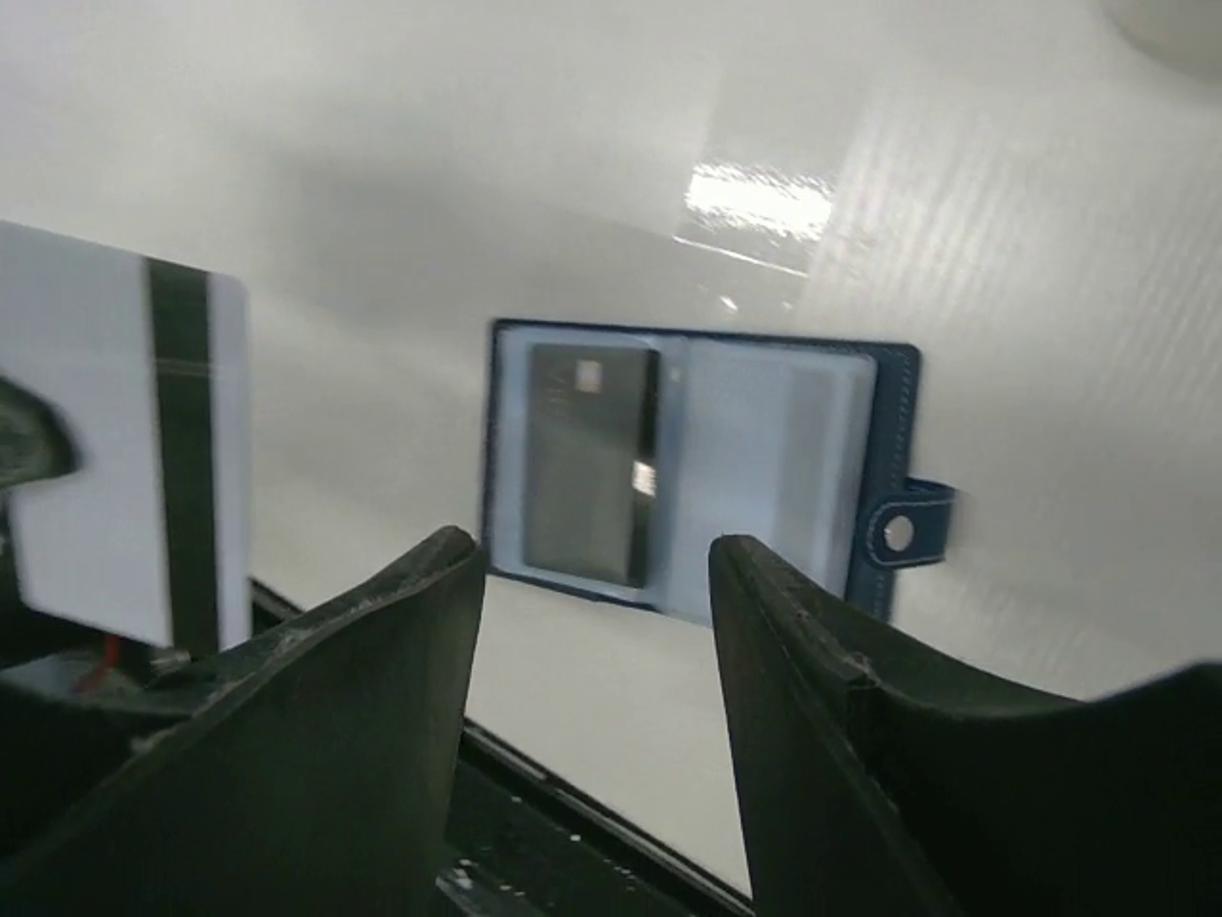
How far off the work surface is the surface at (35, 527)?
Around 17.2 cm
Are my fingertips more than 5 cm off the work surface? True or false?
True
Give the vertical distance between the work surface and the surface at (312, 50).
Around 0.0 cm
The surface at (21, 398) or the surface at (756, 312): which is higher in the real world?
The surface at (21, 398)
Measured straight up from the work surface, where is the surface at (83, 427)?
Around 17.1 cm
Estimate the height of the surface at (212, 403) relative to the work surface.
Around 16.5 cm
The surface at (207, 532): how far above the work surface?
Around 16.1 cm
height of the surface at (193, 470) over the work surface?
Around 16.4 cm
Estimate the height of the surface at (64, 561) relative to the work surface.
Around 17.0 cm
